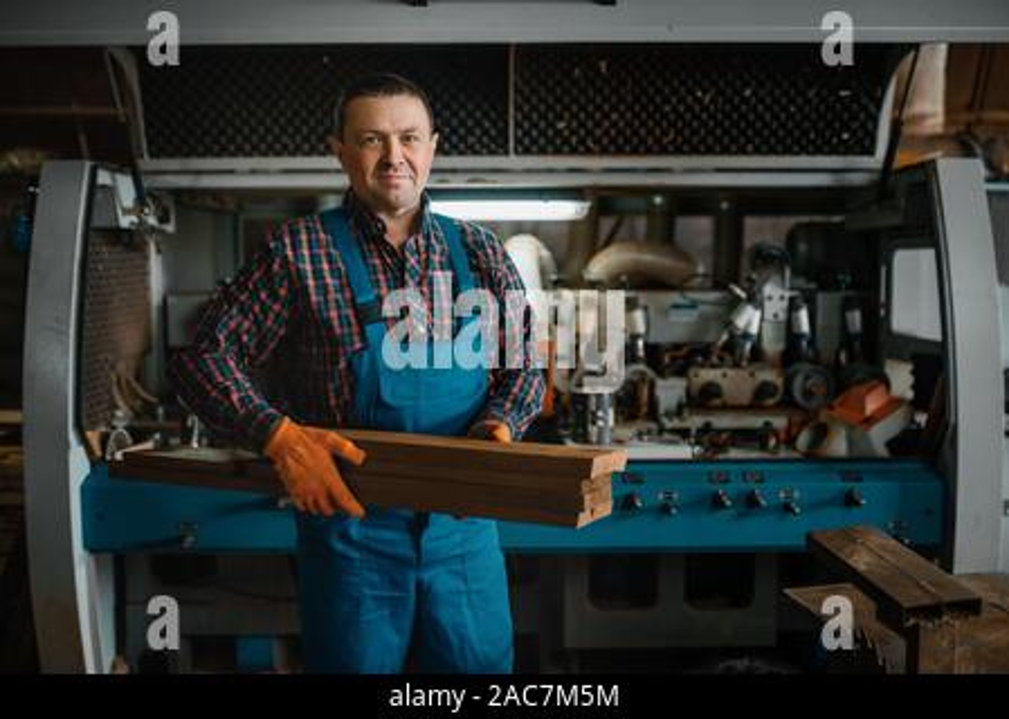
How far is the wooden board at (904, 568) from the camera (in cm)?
122.4
